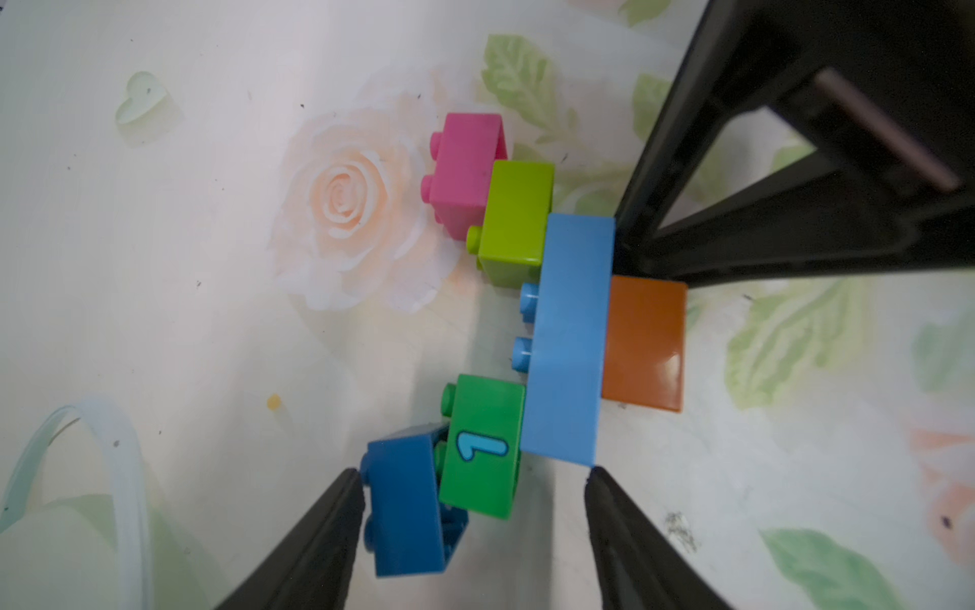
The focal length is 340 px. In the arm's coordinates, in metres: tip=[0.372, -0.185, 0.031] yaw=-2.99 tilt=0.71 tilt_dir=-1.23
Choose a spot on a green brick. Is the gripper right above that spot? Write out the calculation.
Green brick: at (483, 444)
Where the gripper would land: (477, 488)
Gap right in the picture ≈ 0.003 m
Gap up in the picture ≈ 0.012 m
Picture right, in the arm's axes = (cos(yaw), sin(yaw)) = (cos(-2.99), sin(-2.99)) = (-0.989, -0.151)
Picture up, in the arm's axes = (-sin(yaw), cos(yaw)) = (0.151, -0.989)
Move = gap right × picture right + gap up × picture up = 0.003 × (-0.989, -0.151) + 0.012 × (0.151, -0.989) = (-0.001, -0.012) m
Goal = tip + move = (0.372, -0.185) + (-0.001, -0.012) = (0.371, -0.197) m
Distance to move = √((-0.001)² + (-0.012)²) = 0.012 m
Lined up (within 0.02 m)? 0.012 < 0.02, so yes
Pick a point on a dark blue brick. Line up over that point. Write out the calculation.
Dark blue brick: at (407, 512)
Where the gripper would land: (477, 488)
Gap right in the picture ≈ -0.019 m
Gap up in the picture ≈ -0.006 m
Picture right, in the arm's axes = (cos(yaw), sin(yaw)) = (cos(-2.99), sin(-2.99)) = (-0.989, -0.151)
Picture up, in the arm's axes = (-sin(yaw), cos(yaw)) = (0.151, -0.989)
Move = gap right × picture right + gap up × picture up = -0.019 × (-0.989, -0.151) + (-0.006) × (0.151, -0.989) = (0.018, 0.009) m
Goal = tip + move = (0.372, -0.185) + (0.018, 0.009) = (0.390, -0.176) m
Distance to move = √(0.018² + 0.009²) = 0.02012 m
Lined up before moving (within 0.02 m)? 0.02012 ≥ 0.02, so no
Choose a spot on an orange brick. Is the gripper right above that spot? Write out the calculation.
Orange brick: at (644, 343)
Where the gripper would land: (477, 488)
Gap right in the picture ≈ 0.047 m
Gap up in the picture ≈ 0.035 m
Picture right, in the arm's axes = (cos(yaw), sin(yaw)) = (cos(-2.99), sin(-2.99)) = (-0.989, -0.151)
Picture up, in the arm's axes = (-sin(yaw), cos(yaw)) = (0.151, -0.989)
Move = gap right × picture right + gap up × picture up = 0.047 × (-0.989, -0.151) + 0.035 × (0.151, -0.989) = (-0.041, -0.042) m
Goal = tip + move = (0.372, -0.185) + (-0.041, -0.042) = (0.331, -0.227) m
Distance to move = √((-0.041)² + (-0.042)²) = 0.059 m
Lined up (within 0.02 m)? 0.059 ≥ 0.02, so no
